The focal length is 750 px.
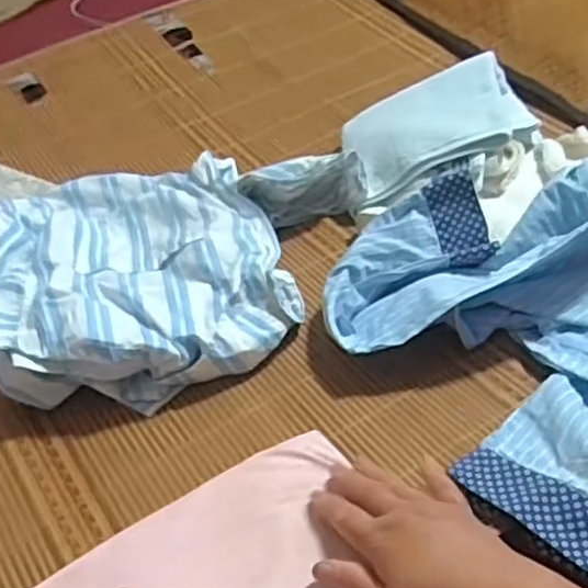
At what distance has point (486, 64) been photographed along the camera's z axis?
0.885 metres

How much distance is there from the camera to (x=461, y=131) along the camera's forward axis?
2.656 feet

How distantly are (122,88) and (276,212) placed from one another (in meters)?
0.394

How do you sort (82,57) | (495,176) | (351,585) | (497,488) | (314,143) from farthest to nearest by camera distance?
1. (82,57)
2. (314,143)
3. (495,176)
4. (497,488)
5. (351,585)

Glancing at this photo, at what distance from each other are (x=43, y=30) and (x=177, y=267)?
0.773 m

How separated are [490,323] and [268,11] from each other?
75.3 centimetres

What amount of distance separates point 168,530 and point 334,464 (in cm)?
13.2

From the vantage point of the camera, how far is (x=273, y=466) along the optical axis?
0.569 metres

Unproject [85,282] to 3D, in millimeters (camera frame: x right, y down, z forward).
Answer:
(-188, -7, 703)

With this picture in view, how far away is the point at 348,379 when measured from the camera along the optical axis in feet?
2.168

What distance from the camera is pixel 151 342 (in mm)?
621

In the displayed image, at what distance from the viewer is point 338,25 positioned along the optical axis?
1.192 meters

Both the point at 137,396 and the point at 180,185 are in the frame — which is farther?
the point at 180,185

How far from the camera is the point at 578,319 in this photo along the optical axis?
2.103 feet

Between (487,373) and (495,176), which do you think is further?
(495,176)

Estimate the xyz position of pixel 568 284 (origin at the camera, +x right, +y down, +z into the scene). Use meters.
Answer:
(0.248, -0.007, 0.670)

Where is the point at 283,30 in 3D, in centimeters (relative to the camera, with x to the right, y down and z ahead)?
(-1.2, -38.1, 119.3)

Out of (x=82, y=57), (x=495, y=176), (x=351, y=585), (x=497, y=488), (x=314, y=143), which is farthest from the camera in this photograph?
(x=82, y=57)

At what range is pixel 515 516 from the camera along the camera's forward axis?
49.6 cm

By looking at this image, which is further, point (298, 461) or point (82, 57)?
point (82, 57)

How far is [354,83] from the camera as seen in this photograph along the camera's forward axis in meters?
1.093

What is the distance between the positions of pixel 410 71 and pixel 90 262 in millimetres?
565

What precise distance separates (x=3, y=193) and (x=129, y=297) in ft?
1.242
